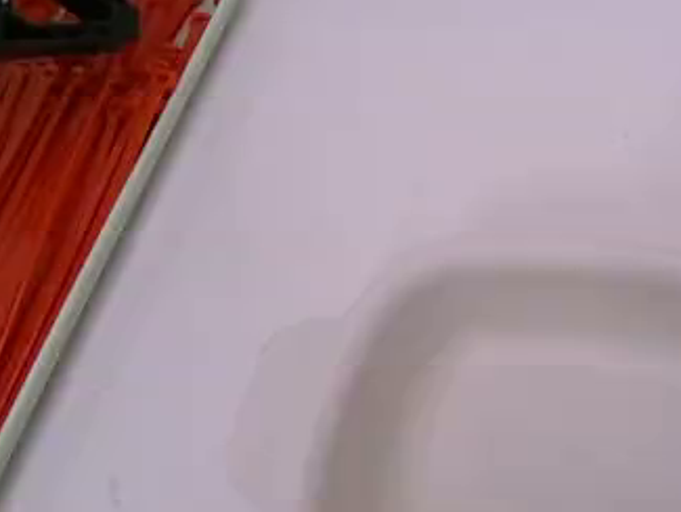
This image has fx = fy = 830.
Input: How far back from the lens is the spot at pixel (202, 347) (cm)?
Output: 32 cm
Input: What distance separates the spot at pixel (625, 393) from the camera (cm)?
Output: 26 cm
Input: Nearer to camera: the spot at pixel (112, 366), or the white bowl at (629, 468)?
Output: the white bowl at (629, 468)
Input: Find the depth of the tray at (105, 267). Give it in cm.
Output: 35 cm
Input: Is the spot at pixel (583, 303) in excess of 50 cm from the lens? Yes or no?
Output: no
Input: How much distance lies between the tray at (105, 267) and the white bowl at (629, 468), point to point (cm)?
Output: 22 cm
